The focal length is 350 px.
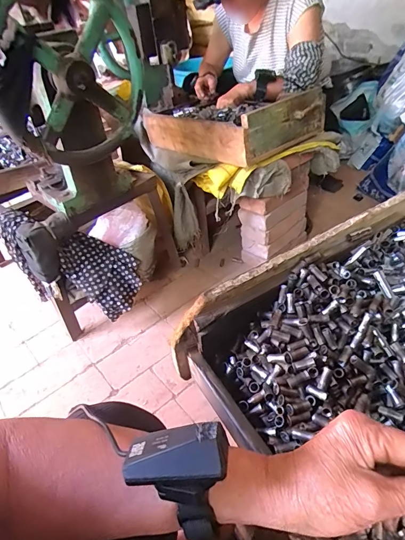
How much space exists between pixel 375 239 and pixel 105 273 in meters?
0.692

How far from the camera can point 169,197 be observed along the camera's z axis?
3.792ft

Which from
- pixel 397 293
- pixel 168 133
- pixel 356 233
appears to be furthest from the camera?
pixel 168 133

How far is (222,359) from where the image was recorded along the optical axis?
0.460 meters

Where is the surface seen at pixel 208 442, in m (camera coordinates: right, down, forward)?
(0.004, 0.111, 0.224)

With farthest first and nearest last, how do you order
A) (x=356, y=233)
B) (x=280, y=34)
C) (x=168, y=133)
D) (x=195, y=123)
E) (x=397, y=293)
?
(x=280, y=34)
(x=168, y=133)
(x=195, y=123)
(x=356, y=233)
(x=397, y=293)

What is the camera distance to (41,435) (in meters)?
0.279

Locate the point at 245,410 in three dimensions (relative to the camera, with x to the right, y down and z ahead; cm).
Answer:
(4.9, 16.2, 40.0)

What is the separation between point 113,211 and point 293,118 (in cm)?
55.6

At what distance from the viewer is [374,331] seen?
420 millimetres

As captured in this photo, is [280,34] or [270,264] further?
[280,34]

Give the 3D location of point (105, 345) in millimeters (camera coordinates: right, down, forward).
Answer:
(-289, 224, 1031)

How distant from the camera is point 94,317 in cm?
111.4

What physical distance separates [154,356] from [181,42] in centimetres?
110.9

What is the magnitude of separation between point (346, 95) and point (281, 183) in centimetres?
106.9

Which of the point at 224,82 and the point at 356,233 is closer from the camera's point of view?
the point at 356,233

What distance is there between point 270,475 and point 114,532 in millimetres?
126

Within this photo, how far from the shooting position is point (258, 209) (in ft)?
3.519

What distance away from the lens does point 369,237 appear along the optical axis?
1.648 feet

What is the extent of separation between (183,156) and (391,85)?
110.8 cm

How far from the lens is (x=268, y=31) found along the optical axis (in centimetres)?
125.7

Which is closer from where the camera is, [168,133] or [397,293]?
[397,293]

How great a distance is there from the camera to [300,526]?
0.228m
